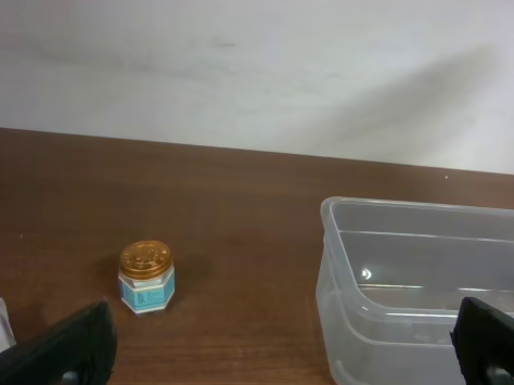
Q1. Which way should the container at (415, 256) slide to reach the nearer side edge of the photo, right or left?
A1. right

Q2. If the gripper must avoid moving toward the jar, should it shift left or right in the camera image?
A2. right

